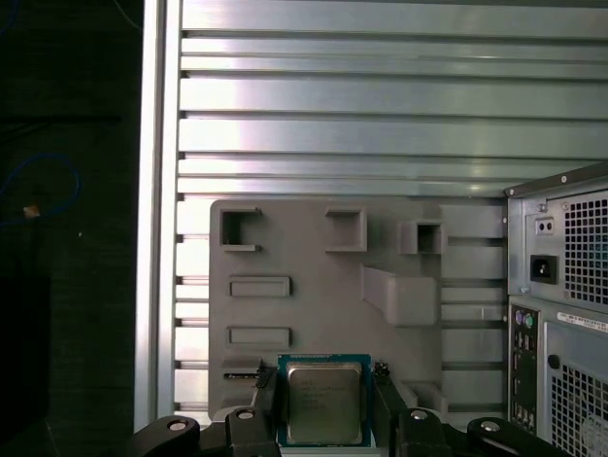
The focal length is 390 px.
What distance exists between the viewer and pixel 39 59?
1215 mm

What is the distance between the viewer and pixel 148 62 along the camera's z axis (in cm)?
37.2

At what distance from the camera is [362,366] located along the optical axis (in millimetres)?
152

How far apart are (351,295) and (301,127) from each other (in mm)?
167

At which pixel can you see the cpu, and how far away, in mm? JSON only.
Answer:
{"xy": [323, 404], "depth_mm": 146}

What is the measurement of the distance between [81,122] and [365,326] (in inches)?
47.23

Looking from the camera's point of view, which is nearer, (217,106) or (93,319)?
(217,106)

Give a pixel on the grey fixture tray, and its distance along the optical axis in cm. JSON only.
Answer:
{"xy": [311, 261], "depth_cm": 36.0}

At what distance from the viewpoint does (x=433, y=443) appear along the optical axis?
0.09 metres

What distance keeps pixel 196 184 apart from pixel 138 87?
3.372ft

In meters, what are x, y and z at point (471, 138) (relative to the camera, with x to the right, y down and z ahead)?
(0.163, -0.088, 0.375)

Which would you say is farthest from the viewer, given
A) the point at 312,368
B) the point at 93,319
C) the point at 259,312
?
the point at 93,319

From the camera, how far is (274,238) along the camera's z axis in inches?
14.21

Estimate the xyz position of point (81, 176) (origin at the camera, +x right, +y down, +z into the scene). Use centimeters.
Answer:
(-70.5, -16.4, 120.4)

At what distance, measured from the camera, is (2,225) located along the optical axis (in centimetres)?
119.1

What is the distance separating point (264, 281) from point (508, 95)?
0.979ft

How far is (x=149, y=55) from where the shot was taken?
14.66 inches

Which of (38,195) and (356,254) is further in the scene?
(38,195)

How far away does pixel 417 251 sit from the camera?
357 millimetres
